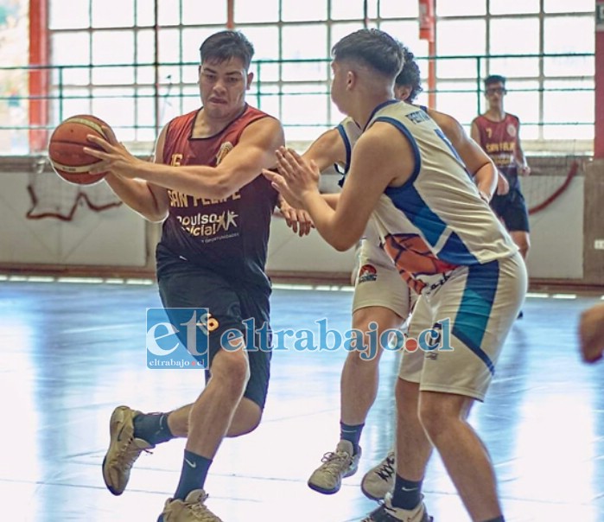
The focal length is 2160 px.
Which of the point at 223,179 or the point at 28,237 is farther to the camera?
the point at 28,237

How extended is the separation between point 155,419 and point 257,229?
35.0 inches

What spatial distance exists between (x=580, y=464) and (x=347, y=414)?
1.20 m

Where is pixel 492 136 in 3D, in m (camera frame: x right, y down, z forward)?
(1.90, -1.23, 21.53)

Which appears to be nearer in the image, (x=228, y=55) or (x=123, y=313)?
(x=228, y=55)

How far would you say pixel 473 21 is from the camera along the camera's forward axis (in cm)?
2920

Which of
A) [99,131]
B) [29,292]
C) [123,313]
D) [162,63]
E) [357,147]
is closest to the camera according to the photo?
[357,147]

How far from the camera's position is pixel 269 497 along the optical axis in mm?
8674

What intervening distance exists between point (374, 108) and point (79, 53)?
2575 cm

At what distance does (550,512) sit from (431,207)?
1796 mm

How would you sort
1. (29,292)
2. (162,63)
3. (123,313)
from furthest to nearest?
(162,63) → (29,292) → (123,313)

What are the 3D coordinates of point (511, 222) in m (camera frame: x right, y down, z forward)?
(1.96, -0.36, 20.24)

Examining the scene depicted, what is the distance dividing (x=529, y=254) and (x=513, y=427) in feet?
50.8

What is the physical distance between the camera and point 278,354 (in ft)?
54.3

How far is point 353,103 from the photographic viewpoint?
7267 millimetres

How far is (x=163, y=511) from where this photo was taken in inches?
307

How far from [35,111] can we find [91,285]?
525cm

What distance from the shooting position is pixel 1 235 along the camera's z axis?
31.2m

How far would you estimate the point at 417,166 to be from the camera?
6896 mm

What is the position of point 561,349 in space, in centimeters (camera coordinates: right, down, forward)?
(201, 69, 1676)

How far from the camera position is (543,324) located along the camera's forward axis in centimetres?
1984

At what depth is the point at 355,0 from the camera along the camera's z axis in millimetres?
30476
